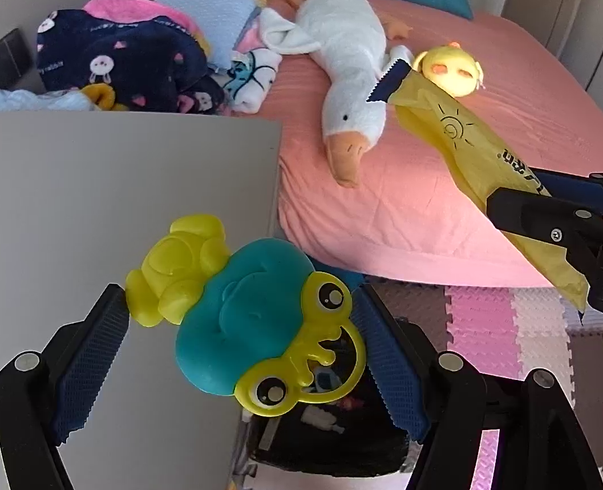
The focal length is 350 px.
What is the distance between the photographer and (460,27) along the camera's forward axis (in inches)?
52.14

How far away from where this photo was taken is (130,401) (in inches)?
6.89

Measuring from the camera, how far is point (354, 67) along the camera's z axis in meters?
0.753

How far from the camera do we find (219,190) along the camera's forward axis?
0.267 meters

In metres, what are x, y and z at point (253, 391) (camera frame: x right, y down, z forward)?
(-0.012, 0.042, 0.094)

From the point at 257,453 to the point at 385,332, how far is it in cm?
65.7

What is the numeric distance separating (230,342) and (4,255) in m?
0.239

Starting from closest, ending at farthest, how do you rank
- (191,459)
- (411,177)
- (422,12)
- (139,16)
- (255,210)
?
(191,459), (255,210), (139,16), (411,177), (422,12)

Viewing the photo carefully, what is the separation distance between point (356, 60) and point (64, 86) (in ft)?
2.141

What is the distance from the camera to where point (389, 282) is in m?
1.099

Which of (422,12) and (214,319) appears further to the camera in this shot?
(422,12)

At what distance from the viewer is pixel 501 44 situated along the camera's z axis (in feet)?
4.228

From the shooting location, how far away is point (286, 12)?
1118 mm

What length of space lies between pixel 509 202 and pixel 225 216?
19.0 centimetres

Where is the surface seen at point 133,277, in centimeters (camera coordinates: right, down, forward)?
(-5.4, 1.2, 10.6)

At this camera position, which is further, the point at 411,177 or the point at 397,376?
the point at 411,177

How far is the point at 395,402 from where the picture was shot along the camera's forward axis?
8.4cm

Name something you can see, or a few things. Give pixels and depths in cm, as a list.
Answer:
- worktop (11, 215): 22.5 cm
